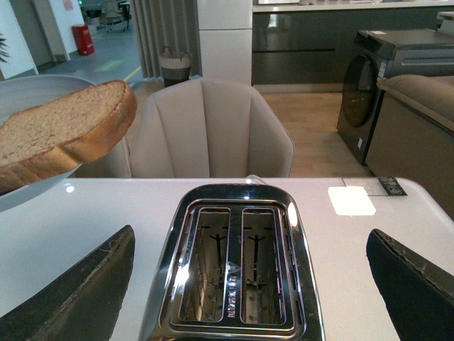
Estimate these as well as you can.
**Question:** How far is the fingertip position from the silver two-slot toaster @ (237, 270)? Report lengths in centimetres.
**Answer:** 17.7

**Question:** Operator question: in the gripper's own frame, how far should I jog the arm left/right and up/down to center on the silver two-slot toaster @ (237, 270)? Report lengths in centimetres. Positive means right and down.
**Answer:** 0.2, 14.0

